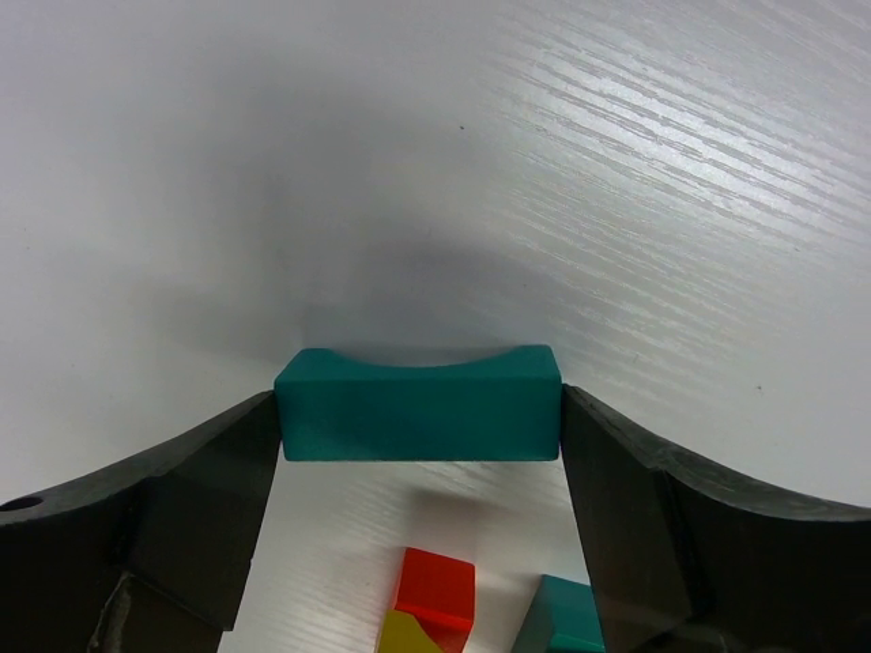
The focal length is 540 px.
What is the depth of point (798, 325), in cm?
15.3
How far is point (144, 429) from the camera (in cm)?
17.6
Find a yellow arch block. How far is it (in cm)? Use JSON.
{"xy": [400, 622], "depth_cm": 15.9}
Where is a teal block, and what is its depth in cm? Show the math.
Position in the image: (491, 408)
Opposite edges: (278, 403), (560, 403)
Size in the image = 560 - 278 = 282 px
True size ≈ 7.5 cm
Depth = focal length · true size / size in the image = 540 · 7.5 / 282 = 14.4 cm
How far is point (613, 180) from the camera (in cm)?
14.4
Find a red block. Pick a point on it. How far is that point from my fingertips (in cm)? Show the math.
Where the fingertips would meet: at (419, 400), depth ≈ 14.9 cm
Red block: at (437, 584), depth ≈ 17.2 cm
Forward = object depth - fingertip depth = 17.2 - 14.9 = 2.3 cm
Right of the fingertips ≈ 0.5 cm
Down from the fingertips ≈ 6.2 cm
Straight-line distance = √(forward² + right² + down²) = √(2.3² + 0.5² + 6.2²) = 6.6 cm
